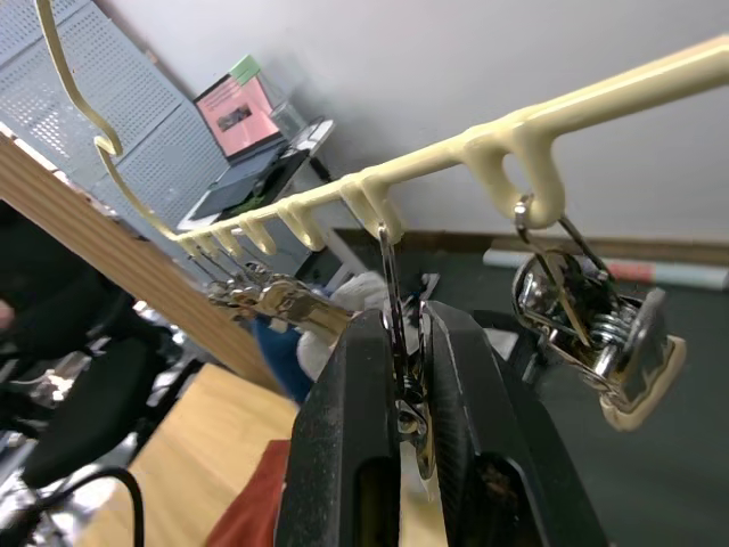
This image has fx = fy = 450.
Depth of point column 256, row 528 from the viewer (inches)? About 15.4 inches.
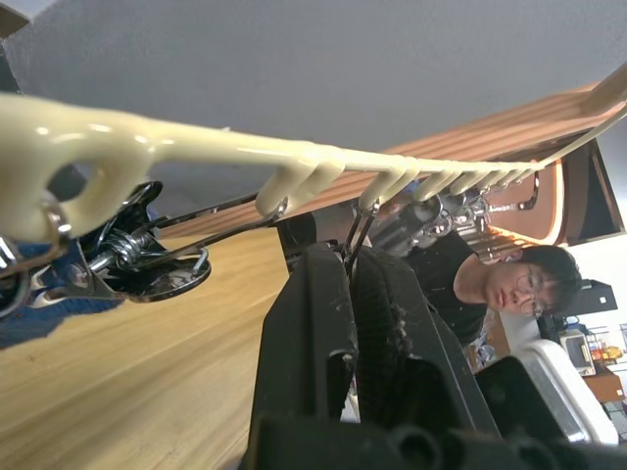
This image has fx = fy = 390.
Depth of the person at column 510, row 285 from the viewer (inches)? About 39.3 inches.
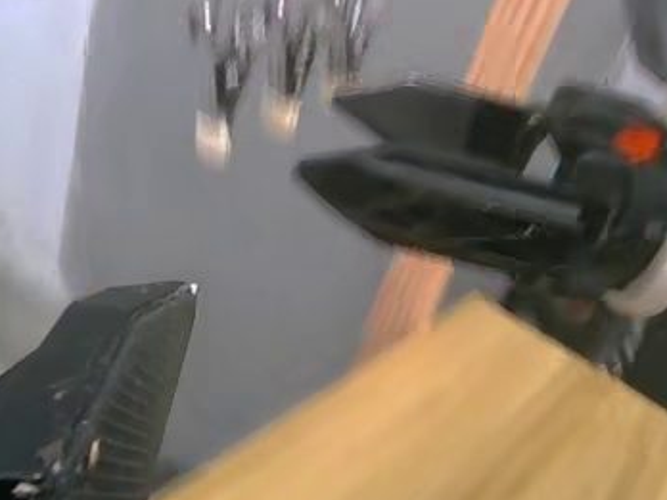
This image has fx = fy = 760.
Depth of point column 543, row 412 from the viewer (inches)? About 20.8 inches.
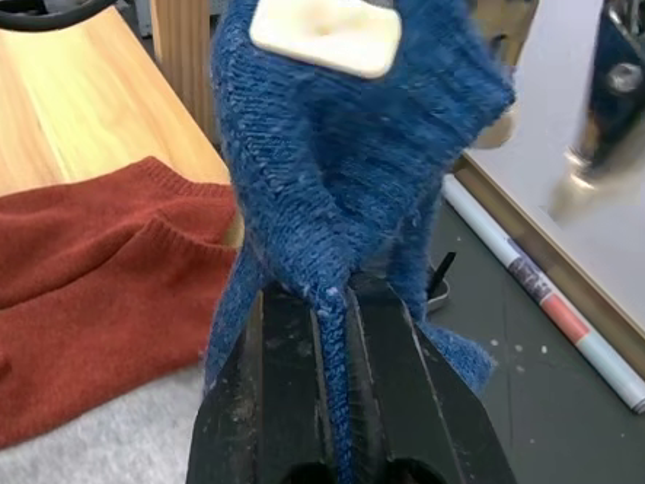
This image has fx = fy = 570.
Depth of point column 54, row 149 from the viewer (inches)? About 15.3 inches.
